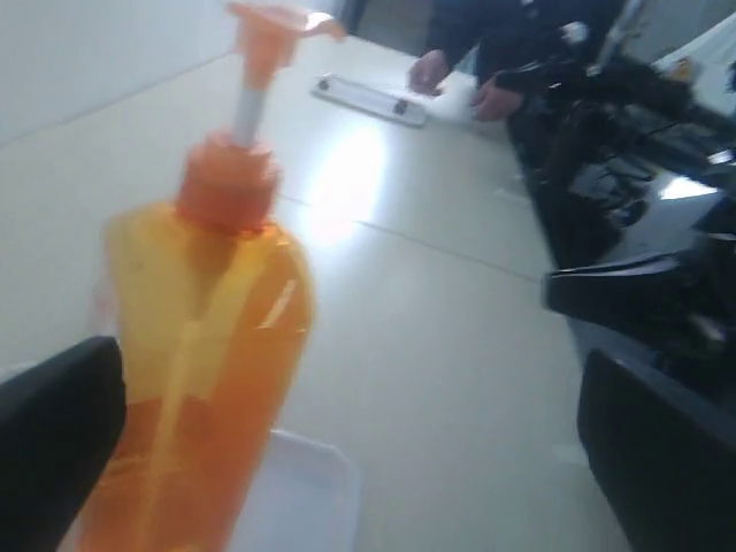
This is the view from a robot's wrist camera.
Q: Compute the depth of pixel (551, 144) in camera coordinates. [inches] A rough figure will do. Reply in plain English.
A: From where the picture was taken, pixel (551, 144) is about 40 in away.
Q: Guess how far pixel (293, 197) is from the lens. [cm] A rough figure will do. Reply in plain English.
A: In this image, the depth of pixel (293, 197) is roughly 73 cm.
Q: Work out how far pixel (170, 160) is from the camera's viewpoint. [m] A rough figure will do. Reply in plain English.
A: Pixel (170, 160) has a depth from the camera of 0.73 m.
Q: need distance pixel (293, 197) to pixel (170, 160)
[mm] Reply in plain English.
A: The vector from pixel (293, 197) to pixel (170, 160) has a length of 165 mm.
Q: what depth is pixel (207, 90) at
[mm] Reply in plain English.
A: Looking through the camera, pixel (207, 90) is about 1011 mm away.
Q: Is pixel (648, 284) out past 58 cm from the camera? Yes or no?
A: No
